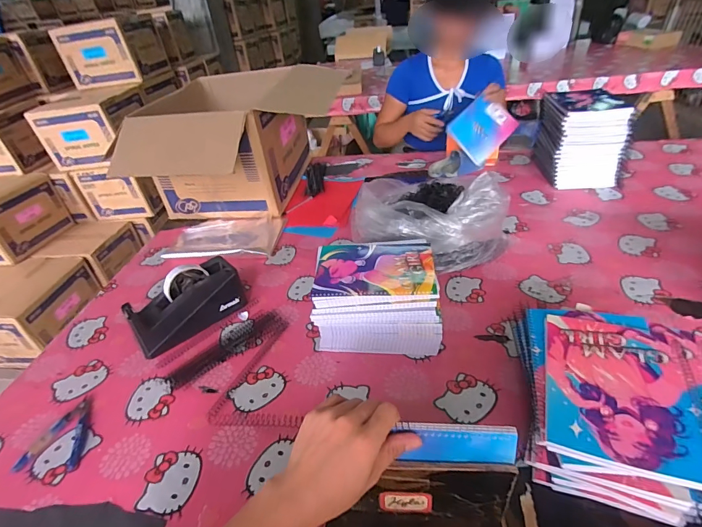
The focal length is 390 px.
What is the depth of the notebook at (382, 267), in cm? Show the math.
Opposite edges: (314, 276), (435, 271)
Actual span ≈ 20.4 cm
Span in pixels = sqrt((435 - 314)^2 + (276 - 271)^2) = 121 px
Distance = focal length * actual span / span in pixels = 390 * 20.4 / 121 = 65.8 cm
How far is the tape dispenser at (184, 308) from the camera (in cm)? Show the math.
Opposite edges: (132, 332), (237, 270)
Actual span ≈ 22.2 cm
Span in pixels = sqrt((237 - 132)^2 + (332 - 270)^2) = 122 px
Distance = focal length * actual span / span in pixels = 390 * 22.2 / 122 = 71.0 cm
